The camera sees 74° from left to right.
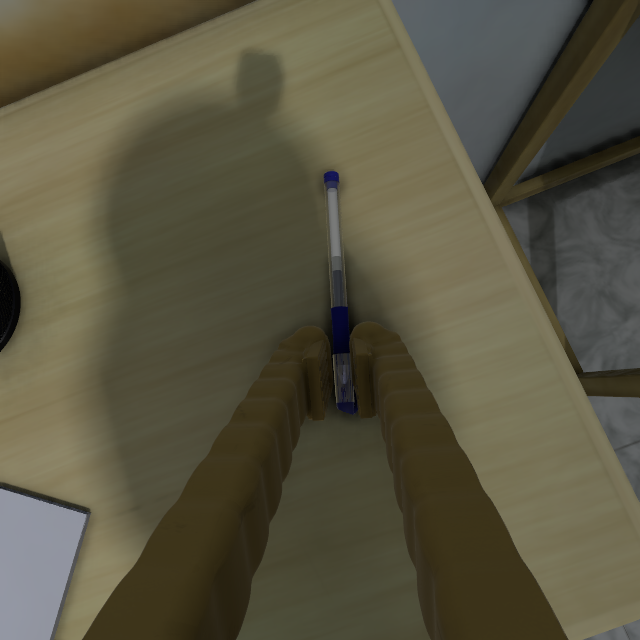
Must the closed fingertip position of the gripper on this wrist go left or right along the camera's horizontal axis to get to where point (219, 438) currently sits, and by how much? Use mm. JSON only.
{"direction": "left", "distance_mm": 43}

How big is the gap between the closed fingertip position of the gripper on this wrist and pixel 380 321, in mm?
44

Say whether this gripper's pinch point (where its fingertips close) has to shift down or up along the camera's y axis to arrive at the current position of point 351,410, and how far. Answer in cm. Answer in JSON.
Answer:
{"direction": "down", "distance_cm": 2.9}

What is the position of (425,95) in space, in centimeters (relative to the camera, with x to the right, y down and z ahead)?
(7.0, -14.9, 28.2)

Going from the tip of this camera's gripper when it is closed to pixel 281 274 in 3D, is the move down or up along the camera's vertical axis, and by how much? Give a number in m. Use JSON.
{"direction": "up", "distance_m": 0.052}

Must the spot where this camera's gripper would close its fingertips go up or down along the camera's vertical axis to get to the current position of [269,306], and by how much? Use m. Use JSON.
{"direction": "up", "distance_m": 0.032}

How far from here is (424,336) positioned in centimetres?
25.6

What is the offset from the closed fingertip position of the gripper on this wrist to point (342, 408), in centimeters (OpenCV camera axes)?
(0.1, 2.7, 1.2)

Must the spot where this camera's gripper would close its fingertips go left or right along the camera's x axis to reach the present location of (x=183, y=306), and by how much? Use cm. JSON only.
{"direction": "left", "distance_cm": 10.0}

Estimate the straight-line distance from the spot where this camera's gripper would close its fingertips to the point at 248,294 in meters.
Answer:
0.080

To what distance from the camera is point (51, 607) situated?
248mm

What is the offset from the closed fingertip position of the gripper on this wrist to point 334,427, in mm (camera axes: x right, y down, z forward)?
(-3, 41, 21)

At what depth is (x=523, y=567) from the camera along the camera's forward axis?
7.6 centimetres

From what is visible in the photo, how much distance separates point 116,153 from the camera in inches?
11.71

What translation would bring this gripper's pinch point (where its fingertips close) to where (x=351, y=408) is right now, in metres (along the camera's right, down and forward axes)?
(0.007, 0.027, 0.012)

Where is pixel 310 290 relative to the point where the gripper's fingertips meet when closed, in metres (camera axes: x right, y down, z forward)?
(-0.018, -0.042, 0.036)

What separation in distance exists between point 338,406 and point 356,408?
0.034ft

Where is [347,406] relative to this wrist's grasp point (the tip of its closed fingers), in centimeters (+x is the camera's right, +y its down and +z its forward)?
(0.4, 2.6, 1.1)
